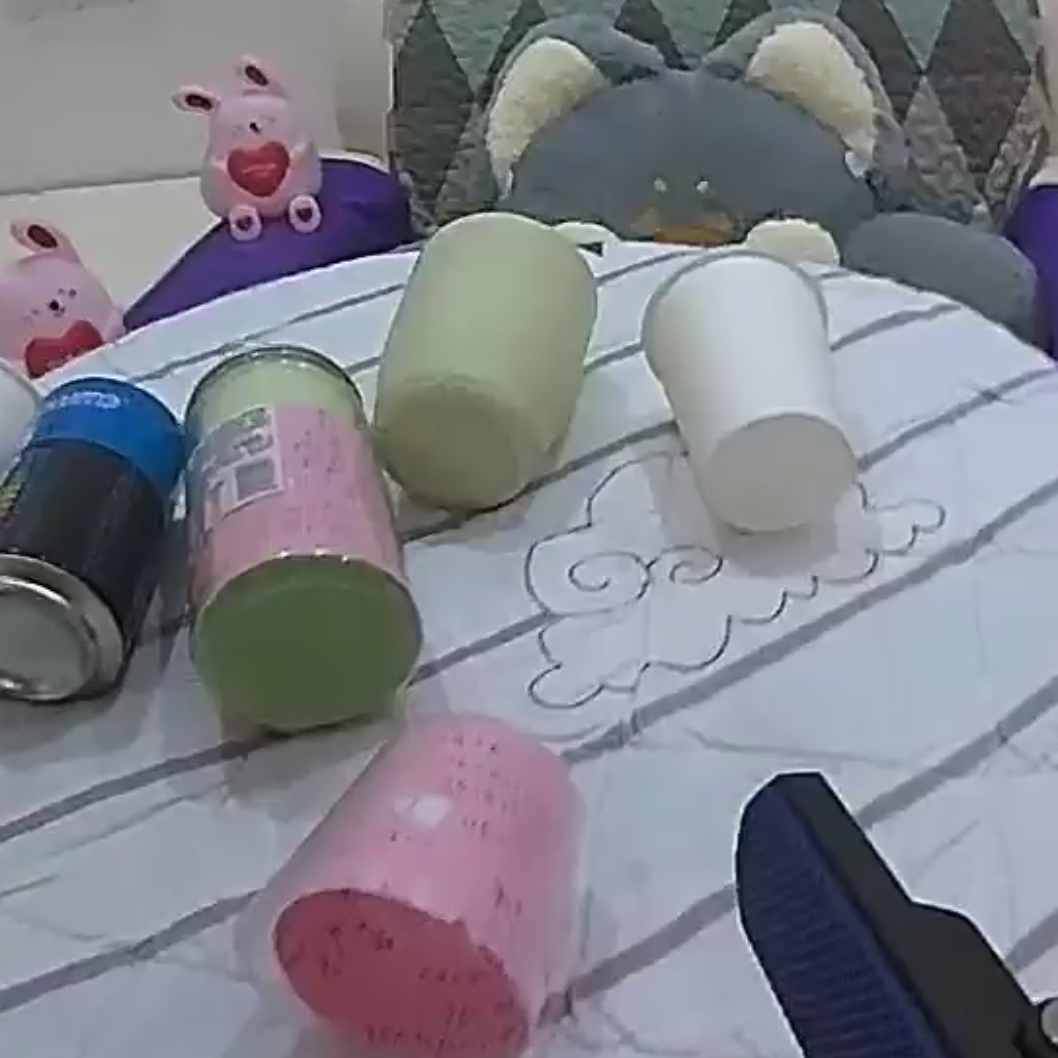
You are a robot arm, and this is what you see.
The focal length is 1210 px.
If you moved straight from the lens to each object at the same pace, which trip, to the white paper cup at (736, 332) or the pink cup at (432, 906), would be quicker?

the pink cup

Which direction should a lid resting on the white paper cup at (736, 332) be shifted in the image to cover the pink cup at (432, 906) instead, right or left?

left

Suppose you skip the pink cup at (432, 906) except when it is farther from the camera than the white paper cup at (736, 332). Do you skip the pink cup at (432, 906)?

yes

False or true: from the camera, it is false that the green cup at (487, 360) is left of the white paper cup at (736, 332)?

false

